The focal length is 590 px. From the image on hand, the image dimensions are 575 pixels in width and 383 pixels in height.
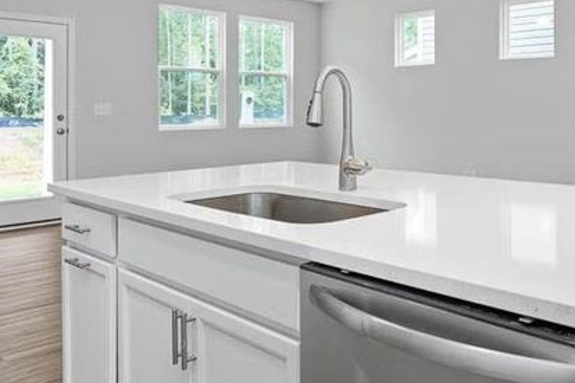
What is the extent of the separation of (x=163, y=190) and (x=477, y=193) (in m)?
0.98

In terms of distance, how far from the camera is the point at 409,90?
6908mm

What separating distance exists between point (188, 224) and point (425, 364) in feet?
2.41

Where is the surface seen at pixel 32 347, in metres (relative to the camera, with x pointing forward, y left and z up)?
(3.23, 1.15, -0.71)

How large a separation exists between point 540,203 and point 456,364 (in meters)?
0.80

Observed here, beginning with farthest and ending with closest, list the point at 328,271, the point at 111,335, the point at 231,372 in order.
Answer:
the point at 111,335
the point at 231,372
the point at 328,271

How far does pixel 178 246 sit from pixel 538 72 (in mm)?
4954

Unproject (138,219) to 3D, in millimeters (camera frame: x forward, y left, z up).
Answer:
(1794, 397, -69)

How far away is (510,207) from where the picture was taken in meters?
1.48

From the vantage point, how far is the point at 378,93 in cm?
732

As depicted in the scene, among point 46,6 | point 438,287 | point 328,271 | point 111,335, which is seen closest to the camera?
point 438,287

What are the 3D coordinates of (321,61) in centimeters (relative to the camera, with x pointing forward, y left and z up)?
(816, -48, 182)

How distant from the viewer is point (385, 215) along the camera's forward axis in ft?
4.67

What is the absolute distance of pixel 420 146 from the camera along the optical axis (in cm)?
685

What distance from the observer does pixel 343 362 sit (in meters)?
1.14

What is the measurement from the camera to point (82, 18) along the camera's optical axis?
619 centimetres

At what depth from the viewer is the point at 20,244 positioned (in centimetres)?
543

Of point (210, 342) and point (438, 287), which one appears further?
point (210, 342)

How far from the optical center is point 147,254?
5.76 ft

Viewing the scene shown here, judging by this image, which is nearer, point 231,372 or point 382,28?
point 231,372

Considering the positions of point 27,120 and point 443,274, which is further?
point 27,120

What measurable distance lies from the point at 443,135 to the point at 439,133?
6cm

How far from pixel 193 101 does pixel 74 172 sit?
59.4 inches
